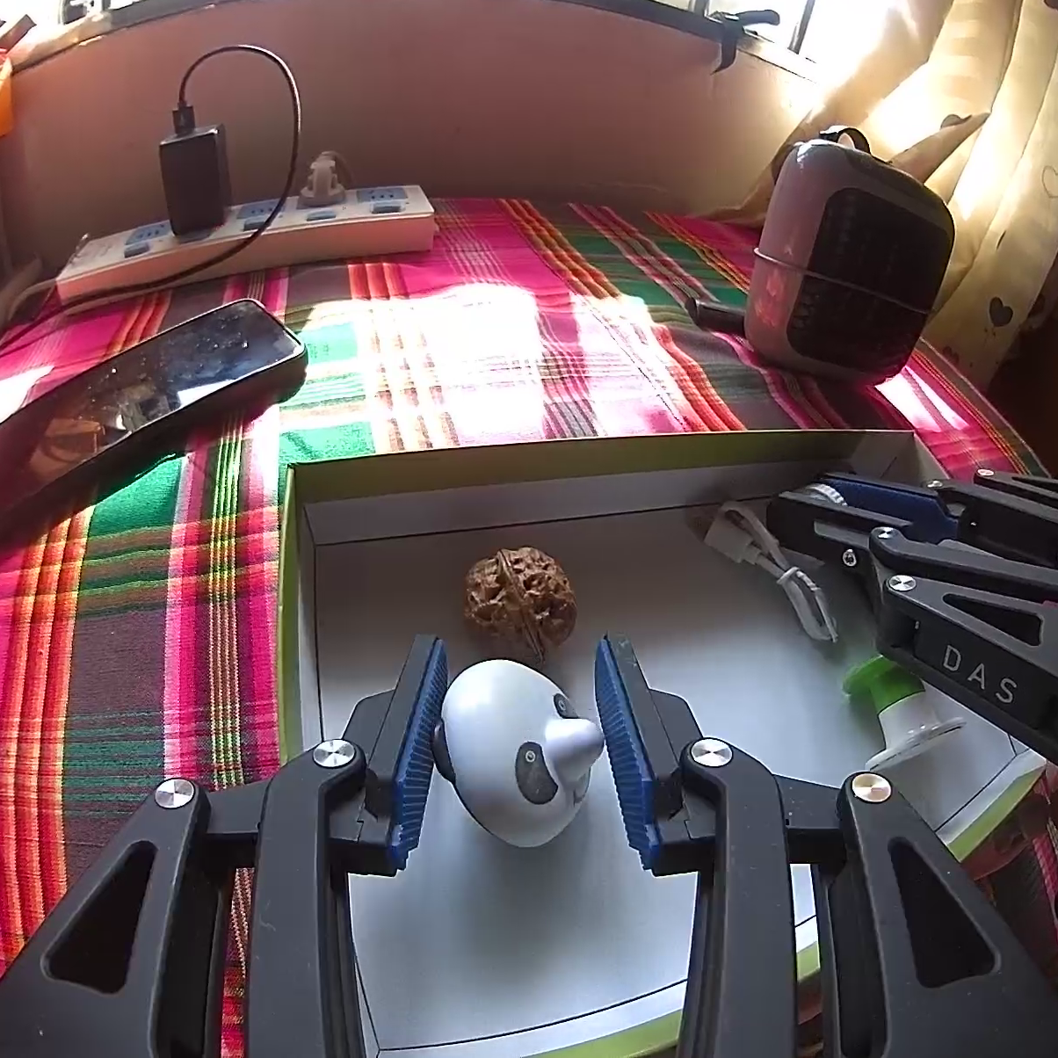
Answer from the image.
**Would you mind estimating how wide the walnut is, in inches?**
About 1.2 inches.

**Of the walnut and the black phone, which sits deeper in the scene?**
The black phone.

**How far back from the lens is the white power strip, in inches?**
About 11.2 inches.

